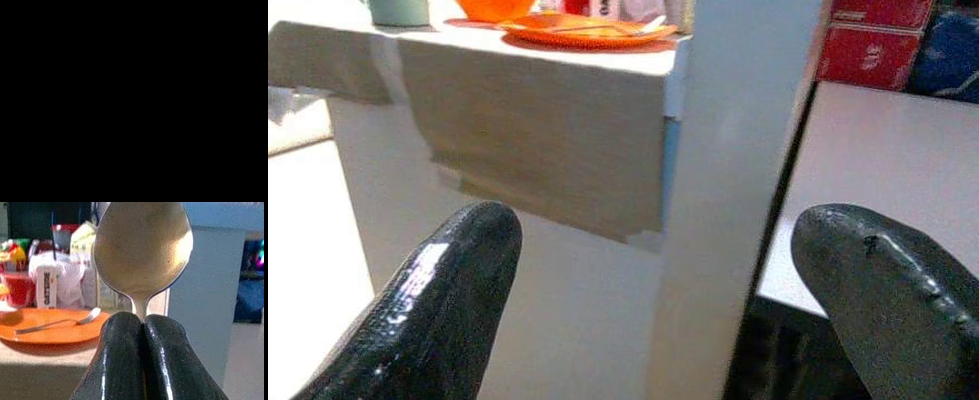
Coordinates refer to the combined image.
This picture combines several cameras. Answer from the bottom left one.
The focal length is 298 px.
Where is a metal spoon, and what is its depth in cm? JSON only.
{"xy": [143, 242], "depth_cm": 13.3}
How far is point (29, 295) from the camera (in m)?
0.742
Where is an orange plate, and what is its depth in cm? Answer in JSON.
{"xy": [52, 327], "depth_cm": 57.0}
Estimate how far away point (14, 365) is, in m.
0.420
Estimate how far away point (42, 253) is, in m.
0.756
